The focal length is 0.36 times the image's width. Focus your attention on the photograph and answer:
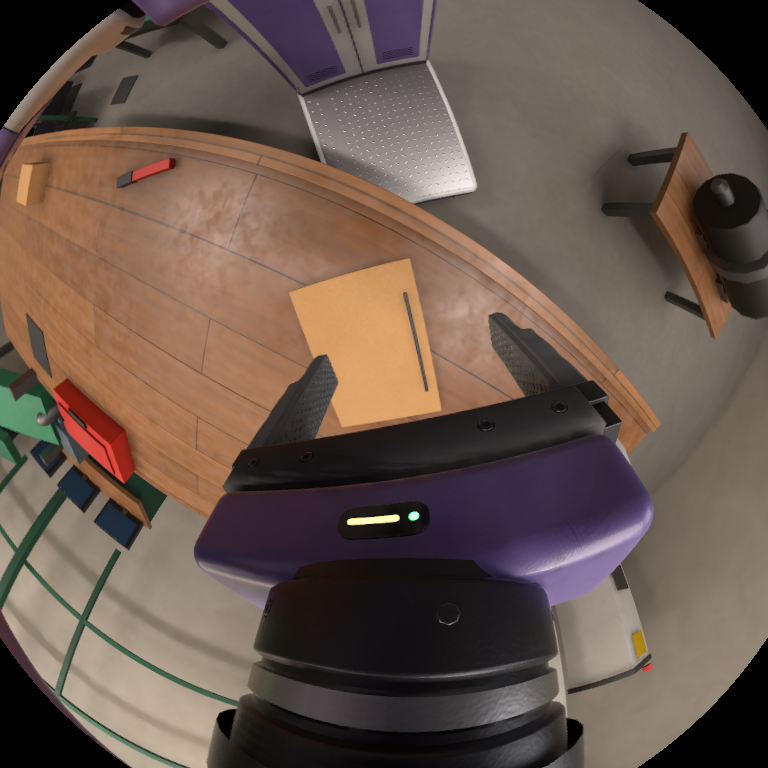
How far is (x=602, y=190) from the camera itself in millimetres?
802

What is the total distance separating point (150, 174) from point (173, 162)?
0.060 metres

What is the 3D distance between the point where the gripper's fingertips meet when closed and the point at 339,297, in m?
0.272

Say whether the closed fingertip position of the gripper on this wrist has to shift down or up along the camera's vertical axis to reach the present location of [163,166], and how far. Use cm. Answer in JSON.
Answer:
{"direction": "up", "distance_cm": 37.5}

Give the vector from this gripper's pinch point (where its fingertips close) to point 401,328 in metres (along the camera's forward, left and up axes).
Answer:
(0.252, -0.011, 0.065)

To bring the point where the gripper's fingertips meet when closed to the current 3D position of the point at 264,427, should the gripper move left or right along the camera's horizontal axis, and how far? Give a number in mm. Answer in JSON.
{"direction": "left", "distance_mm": 73}

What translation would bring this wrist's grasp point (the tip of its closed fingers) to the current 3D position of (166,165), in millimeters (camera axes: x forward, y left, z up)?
(93, 412, 374)

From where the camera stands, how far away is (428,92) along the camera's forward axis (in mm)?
586

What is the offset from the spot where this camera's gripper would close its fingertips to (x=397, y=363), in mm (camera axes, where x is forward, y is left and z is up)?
(284, -6, 12)

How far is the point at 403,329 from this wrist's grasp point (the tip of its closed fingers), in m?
0.261

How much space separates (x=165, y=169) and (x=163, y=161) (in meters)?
0.019

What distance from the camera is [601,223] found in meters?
0.890

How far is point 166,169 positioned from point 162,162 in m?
0.019

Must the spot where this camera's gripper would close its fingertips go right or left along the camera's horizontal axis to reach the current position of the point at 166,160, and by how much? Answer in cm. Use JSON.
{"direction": "left", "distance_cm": 41.3}

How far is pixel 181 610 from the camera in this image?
1.436m

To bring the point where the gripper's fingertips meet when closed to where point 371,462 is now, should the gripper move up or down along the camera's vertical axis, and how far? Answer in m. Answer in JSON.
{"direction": "down", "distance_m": 0.043}

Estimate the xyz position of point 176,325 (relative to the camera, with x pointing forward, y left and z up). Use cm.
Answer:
(46.1, 43.6, 12.3)

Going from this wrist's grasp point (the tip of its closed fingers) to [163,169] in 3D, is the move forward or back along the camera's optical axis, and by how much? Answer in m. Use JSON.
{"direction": "forward", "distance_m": 0.097}

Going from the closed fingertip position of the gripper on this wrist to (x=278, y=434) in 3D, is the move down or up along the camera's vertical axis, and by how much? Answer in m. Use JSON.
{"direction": "down", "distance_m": 0.045}

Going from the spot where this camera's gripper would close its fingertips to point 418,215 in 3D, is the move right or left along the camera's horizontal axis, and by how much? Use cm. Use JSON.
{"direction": "right", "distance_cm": 3.2}
